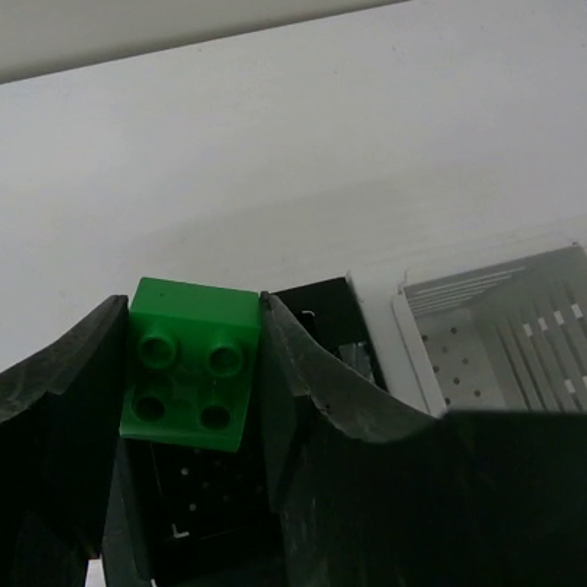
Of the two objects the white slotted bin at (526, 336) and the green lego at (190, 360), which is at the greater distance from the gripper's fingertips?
the white slotted bin
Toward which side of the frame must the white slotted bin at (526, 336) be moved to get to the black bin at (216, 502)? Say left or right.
left
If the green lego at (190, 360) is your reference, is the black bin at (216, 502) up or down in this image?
down
